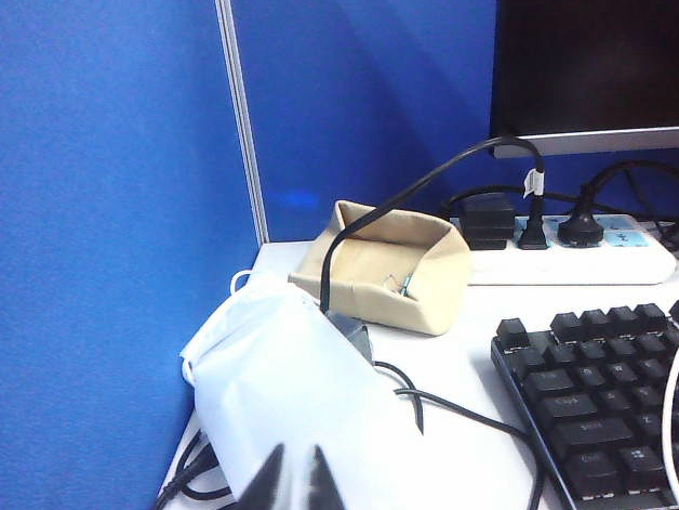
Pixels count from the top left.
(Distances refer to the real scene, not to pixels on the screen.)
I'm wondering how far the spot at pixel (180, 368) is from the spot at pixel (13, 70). Approx. 20.3 cm
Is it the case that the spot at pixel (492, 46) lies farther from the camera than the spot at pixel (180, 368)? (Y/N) Y
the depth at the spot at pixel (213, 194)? Approx. 42.9 cm
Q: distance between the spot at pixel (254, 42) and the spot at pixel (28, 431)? Approx. 41.7 cm
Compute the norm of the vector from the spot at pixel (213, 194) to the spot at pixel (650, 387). Approx. 34.9 cm
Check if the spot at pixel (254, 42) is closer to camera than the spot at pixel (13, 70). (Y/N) N
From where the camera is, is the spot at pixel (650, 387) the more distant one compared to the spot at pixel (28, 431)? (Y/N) Y
